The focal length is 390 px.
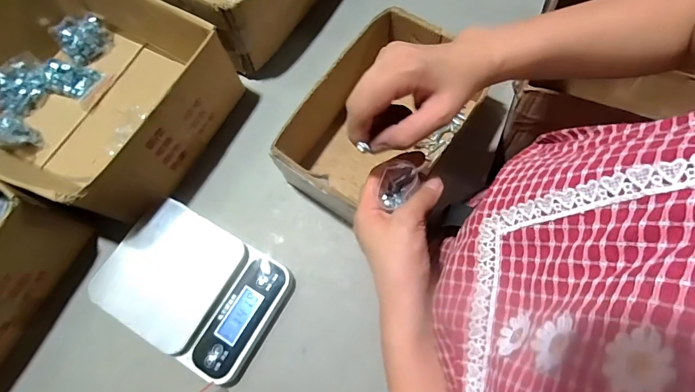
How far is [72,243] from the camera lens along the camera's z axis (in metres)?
0.488

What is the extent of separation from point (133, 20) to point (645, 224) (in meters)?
0.631

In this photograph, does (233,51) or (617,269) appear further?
(233,51)

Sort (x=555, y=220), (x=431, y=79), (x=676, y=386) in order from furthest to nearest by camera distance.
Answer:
(x=431, y=79) > (x=555, y=220) > (x=676, y=386)

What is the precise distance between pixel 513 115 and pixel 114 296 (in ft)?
1.741

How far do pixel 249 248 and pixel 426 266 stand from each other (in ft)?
0.799

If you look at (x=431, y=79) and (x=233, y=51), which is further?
(x=233, y=51)

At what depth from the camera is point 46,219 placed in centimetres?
44.4

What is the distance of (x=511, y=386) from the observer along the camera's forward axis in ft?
0.695

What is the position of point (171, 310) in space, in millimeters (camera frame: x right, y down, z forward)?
(-198, 128, 449)

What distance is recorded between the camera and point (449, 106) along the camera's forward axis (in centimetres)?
31.0

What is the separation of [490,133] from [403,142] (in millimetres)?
260

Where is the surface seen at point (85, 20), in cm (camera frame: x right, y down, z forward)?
(-38.8, -26.0, 58.3)

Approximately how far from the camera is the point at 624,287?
0.178m

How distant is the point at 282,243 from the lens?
495mm

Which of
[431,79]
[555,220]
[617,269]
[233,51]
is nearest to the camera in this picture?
[617,269]

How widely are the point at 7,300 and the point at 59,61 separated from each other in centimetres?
34.3

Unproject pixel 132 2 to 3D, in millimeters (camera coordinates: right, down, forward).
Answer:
(-279, -250, 508)

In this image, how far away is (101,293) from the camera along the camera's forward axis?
452mm

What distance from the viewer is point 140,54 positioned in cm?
60.4

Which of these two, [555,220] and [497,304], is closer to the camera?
[555,220]

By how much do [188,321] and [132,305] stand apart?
64mm

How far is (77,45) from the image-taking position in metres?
0.583
